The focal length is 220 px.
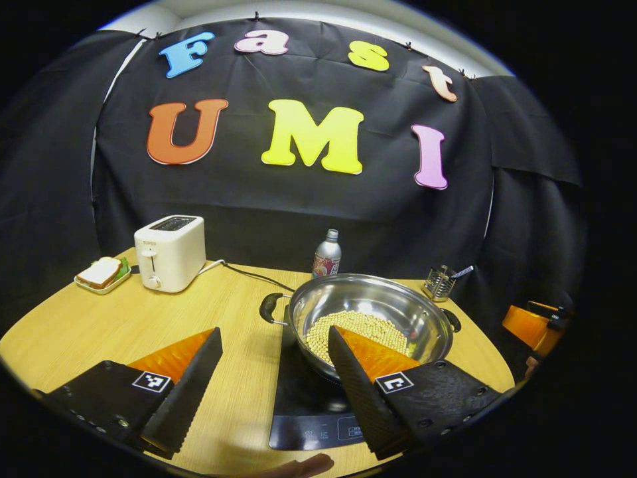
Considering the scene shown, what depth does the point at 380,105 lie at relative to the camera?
0.616 metres

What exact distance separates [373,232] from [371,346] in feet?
2.260

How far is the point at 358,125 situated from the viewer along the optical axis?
63.5 cm

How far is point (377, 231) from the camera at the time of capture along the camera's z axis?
77.5 cm

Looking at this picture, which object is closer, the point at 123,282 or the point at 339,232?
the point at 123,282

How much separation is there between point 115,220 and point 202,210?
416 mm

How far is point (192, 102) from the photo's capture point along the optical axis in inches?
19.42

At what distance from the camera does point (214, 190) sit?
62.5 centimetres

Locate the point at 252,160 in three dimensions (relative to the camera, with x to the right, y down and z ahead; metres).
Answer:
(-0.203, -0.290, 0.616)

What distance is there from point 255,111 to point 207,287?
2.064ft

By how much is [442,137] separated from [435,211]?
36.6 centimetres

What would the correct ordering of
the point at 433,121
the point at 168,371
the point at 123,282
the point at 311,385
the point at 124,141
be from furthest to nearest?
1. the point at 433,121
2. the point at 124,141
3. the point at 123,282
4. the point at 311,385
5. the point at 168,371

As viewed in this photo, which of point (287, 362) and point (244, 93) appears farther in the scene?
point (244, 93)

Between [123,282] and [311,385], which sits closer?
[311,385]

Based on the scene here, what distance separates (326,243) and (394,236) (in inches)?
15.66

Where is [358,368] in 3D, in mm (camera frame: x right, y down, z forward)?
(24, 74, 89)

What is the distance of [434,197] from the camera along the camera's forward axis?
0.772 meters

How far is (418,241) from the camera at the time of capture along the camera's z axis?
82.1cm

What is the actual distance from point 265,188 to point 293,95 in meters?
0.389

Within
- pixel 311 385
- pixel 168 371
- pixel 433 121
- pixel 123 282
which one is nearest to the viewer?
pixel 168 371

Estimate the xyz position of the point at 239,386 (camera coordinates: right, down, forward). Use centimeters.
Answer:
(-9.4, 22.3, 20.3)

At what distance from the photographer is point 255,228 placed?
69.0 cm

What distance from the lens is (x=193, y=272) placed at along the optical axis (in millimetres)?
452
